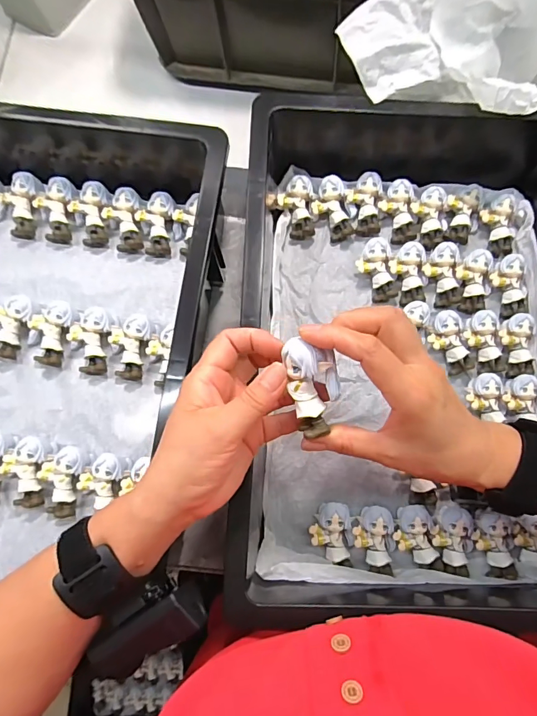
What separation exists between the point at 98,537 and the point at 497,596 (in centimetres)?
33.9

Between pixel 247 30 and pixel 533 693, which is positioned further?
pixel 247 30

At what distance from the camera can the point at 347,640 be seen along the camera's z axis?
0.218m

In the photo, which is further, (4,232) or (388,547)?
(4,232)

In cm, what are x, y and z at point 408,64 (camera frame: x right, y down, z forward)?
(12.8, -25.3, 38.7)

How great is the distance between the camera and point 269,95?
0.399 meters

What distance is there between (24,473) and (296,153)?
0.411m

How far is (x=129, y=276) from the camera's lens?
1.482 feet

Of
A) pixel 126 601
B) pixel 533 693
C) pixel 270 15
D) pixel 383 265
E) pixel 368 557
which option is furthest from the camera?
pixel 270 15

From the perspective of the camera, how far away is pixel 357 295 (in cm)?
43.5

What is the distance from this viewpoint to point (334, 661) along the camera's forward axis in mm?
207

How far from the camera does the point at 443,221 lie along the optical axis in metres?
0.444

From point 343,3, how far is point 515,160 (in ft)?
0.742

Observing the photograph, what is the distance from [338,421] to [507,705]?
0.256 metres

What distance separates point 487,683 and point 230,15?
60.5cm

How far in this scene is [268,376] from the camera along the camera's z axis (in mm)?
252

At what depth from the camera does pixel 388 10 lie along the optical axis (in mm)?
386

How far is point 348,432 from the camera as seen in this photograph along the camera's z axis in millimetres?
256

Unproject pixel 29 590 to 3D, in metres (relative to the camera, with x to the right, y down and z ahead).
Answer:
(-0.138, 0.139, 0.240)

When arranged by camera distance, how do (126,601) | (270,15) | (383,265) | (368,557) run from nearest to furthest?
1. (126,601)
2. (368,557)
3. (383,265)
4. (270,15)

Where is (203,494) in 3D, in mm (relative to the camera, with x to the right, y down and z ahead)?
(-36, 81, 234)

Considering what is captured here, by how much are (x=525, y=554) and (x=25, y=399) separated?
0.499 metres
